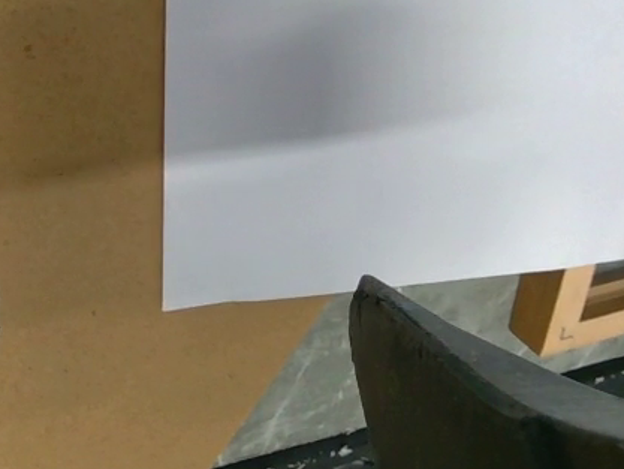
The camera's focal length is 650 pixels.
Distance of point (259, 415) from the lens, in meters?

Maybe 0.268 m.

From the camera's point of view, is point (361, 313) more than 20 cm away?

no

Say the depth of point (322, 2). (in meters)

Maybe 0.178 m.

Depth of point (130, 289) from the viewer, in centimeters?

20.1 cm, roughly.

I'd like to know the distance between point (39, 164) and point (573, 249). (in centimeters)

They're about 20.5 cm apart.

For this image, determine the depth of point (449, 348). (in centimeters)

It's about 10.4 cm away.

